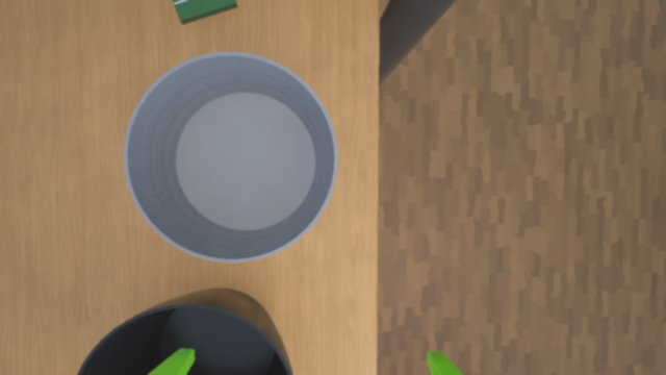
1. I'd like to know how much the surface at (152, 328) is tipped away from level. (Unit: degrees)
77 degrees
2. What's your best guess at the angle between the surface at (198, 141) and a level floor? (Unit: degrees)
0 degrees
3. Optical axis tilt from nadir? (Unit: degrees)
5 degrees
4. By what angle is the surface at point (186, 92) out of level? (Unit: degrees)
80 degrees
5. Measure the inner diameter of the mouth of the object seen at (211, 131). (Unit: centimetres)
21.8 cm
